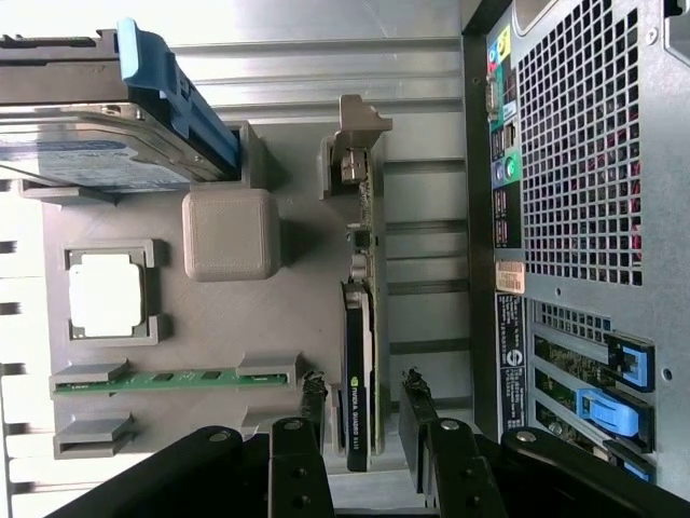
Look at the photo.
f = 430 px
<question>i need the depth for pixel (72, 494)
1: 28 cm
2: 16 cm</question>
<answer>1</answer>
<question>How far from the camera would you say pixel (682, 160) is?
1: 6 cm
2: 12 cm</question>
<answer>2</answer>
<question>Pixel (287, 22) — depth?
1: 27 cm
2: 9 cm
3: 19 cm
4: 13 cm</question>
<answer>1</answer>
<question>How far off is pixel (66, 174) from pixel (682, 160)?
1: 7 cm
2: 16 cm
3: 11 cm
4: 25 cm</question>
<answer>4</answer>
<question>How far back from pixel (66, 174) is pixel (242, 18) along the optical axis?
1: 7 cm
2: 11 cm</question>
<answer>1</answer>
<question>How far off is pixel (165, 249) from whoever took this picture?
1: 15 cm
2: 48 cm
3: 27 cm</question>
<answer>3</answer>
<question>Tell me the distance between pixel (242, 18) and pixel (72, 494).
1: 33 cm
2: 51 cm
3: 22 cm</question>
<answer>1</answer>
